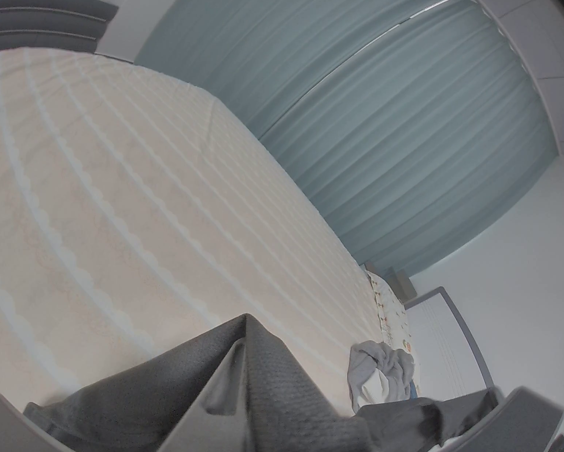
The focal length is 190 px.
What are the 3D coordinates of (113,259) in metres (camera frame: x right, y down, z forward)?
(-0.180, 0.033, 0.155)

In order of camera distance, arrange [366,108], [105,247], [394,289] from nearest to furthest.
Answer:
[105,247] → [366,108] → [394,289]

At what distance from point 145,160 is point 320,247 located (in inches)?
25.82

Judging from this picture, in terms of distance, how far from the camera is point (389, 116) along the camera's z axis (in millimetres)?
1160

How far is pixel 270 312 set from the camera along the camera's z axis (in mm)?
309

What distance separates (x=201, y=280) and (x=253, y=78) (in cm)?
153.9

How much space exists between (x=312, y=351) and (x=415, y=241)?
151.9cm

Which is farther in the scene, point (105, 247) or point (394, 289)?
point (394, 289)

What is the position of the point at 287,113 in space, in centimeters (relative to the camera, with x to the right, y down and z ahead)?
(5.8, -81.0, 127.9)

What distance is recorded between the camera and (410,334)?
1.044 metres

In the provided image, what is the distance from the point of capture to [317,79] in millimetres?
1159

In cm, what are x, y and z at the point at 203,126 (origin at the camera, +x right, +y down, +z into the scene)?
(-25.3, -34.1, 57.3)

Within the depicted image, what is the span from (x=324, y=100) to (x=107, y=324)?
5.026 ft

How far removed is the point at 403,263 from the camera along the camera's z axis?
1.515m

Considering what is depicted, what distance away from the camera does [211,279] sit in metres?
0.252

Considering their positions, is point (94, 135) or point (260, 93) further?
point (260, 93)

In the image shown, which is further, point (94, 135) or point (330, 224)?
point (330, 224)

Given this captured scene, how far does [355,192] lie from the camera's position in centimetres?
139.5

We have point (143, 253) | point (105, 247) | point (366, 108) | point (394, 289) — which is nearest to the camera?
point (105, 247)

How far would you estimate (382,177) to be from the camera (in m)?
1.315

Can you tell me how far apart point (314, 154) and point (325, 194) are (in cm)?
30.8

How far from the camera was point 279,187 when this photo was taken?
79.8cm

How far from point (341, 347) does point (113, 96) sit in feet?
2.726
